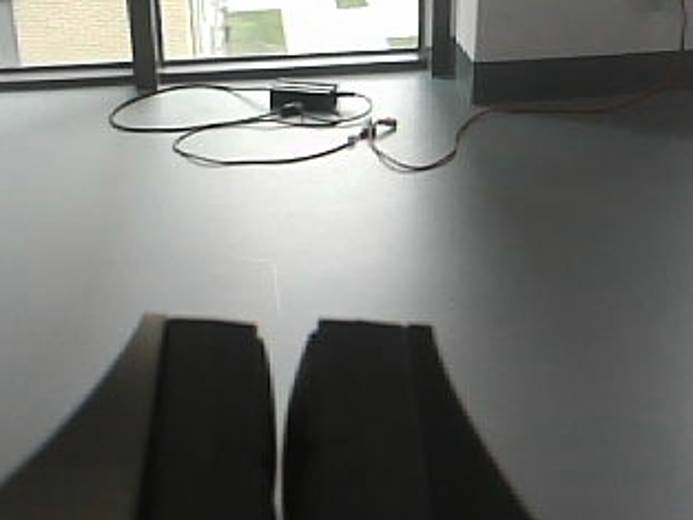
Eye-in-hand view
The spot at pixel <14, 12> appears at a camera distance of 285cm.
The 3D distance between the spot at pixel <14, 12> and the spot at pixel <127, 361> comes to 295cm.
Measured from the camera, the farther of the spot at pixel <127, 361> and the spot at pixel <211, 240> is the spot at pixel <211, 240>.
